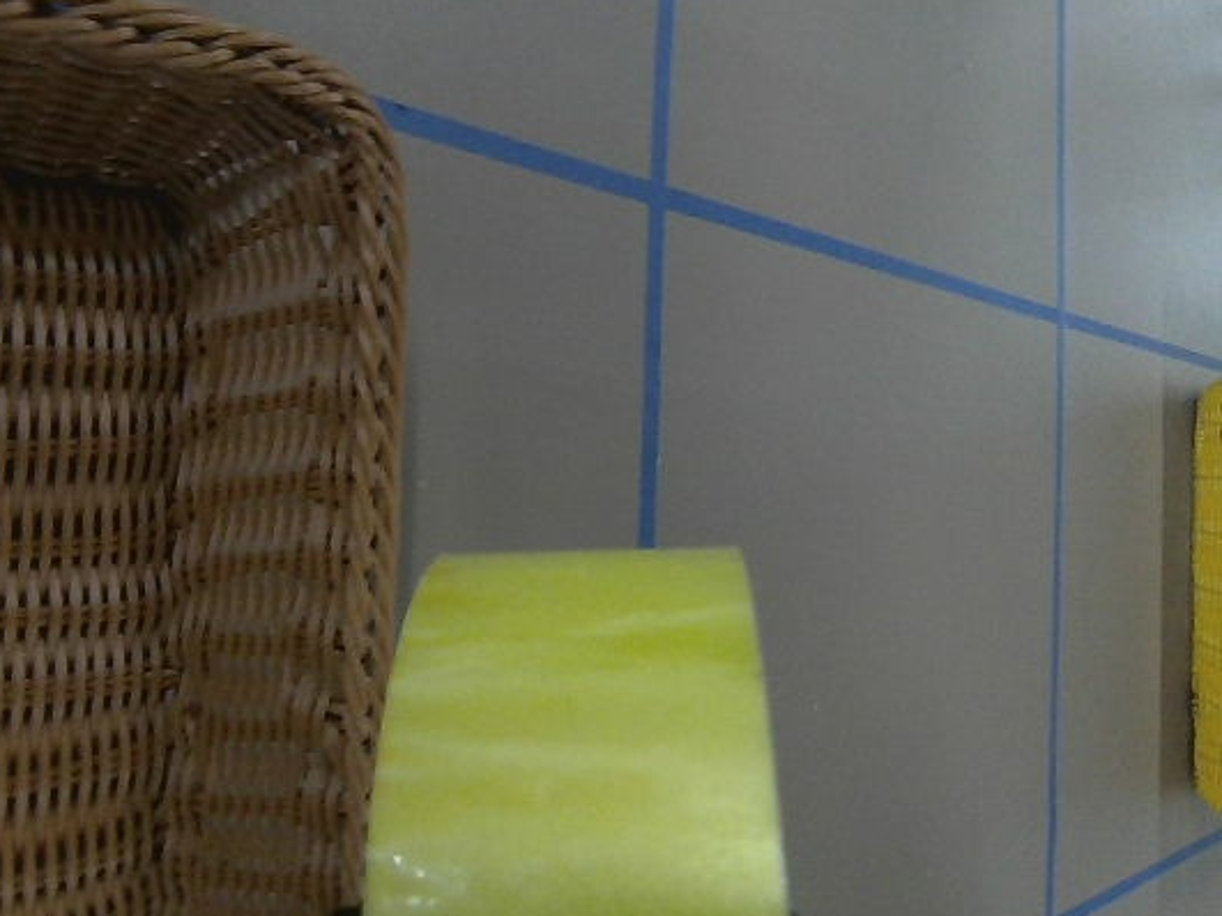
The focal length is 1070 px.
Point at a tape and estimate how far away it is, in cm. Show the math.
Location: (581, 781)
Edges: (383, 741), (769, 741)
Size in pixels = 769 - 383 = 386 px
True size ≈ 4.8 cm
Depth = focal length × true size / size in pixels = 1070 × 4.8 / 386 = 13.3 cm
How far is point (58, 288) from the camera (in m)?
0.280
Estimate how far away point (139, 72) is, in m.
0.252
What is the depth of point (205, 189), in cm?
29.6
